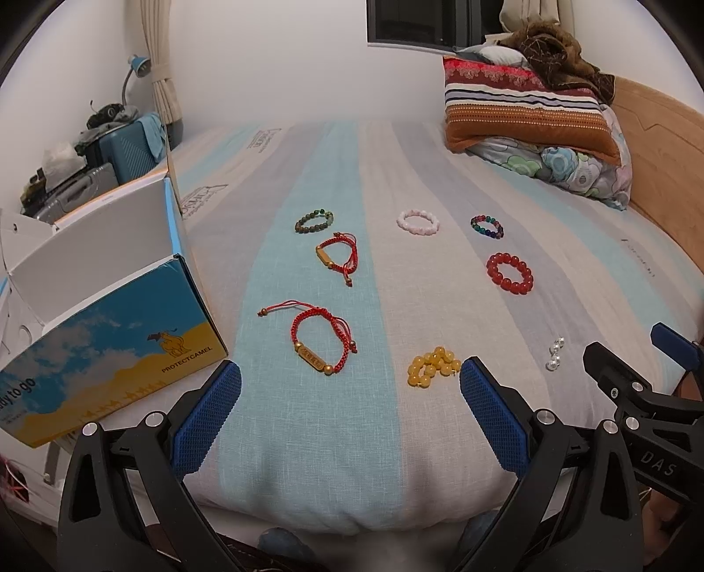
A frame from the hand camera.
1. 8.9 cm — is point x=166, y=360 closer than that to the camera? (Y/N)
N
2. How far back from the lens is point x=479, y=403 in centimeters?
8.8
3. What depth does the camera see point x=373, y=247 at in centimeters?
35.2
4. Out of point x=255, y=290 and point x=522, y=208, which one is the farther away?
point x=522, y=208
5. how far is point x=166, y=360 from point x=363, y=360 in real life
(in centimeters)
17.4
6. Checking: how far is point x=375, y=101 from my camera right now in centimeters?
103.2
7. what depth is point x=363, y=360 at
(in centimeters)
23.0
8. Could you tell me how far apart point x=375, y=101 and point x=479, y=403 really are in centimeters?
131.6
